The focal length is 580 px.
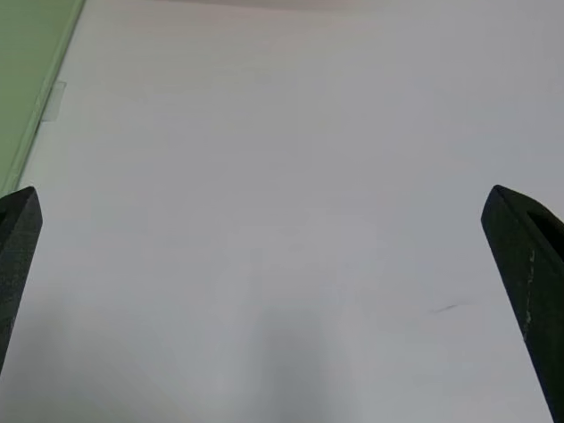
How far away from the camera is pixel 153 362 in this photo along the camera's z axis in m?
0.217

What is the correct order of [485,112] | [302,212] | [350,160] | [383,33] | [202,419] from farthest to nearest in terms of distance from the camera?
[383,33], [485,112], [350,160], [302,212], [202,419]

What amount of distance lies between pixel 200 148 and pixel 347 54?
11.8cm

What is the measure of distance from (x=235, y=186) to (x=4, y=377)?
13.2 cm

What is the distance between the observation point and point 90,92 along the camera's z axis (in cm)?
30.7

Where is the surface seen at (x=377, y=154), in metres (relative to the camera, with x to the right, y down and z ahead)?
(0.048, -0.029, 0.306)

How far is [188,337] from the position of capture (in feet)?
0.740

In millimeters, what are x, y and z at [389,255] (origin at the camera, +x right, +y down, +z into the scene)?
(47, 20, 266)

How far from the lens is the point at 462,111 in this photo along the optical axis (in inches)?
13.22

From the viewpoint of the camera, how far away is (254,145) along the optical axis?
0.977 ft

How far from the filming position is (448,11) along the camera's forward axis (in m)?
0.397

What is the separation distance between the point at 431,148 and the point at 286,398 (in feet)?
0.524

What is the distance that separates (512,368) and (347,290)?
0.230 ft

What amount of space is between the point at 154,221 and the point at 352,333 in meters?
0.099

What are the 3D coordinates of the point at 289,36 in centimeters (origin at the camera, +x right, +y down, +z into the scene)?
(0.3, -10.6, 36.0)

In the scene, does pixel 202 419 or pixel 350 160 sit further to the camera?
pixel 350 160

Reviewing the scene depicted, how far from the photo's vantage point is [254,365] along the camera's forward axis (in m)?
0.223

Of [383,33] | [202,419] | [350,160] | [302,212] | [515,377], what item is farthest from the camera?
[383,33]

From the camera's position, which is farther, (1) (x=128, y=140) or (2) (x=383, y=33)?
(2) (x=383, y=33)

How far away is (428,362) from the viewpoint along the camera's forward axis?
235 mm

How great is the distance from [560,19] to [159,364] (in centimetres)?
34.6

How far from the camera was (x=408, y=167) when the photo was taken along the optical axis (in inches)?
11.93

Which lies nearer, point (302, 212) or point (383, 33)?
point (302, 212)
